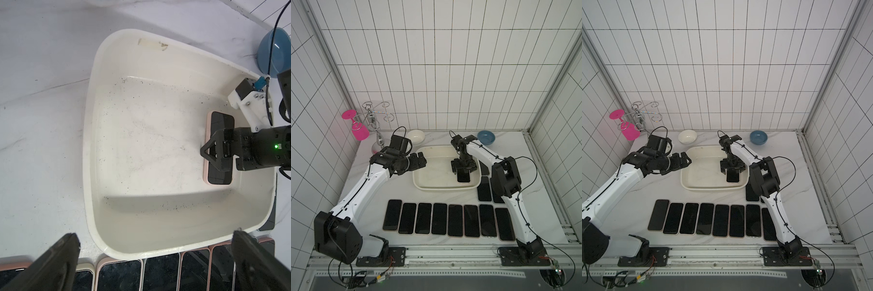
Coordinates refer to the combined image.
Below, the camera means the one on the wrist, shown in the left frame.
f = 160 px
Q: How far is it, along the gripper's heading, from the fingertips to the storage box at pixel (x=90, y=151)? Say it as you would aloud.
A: four inches
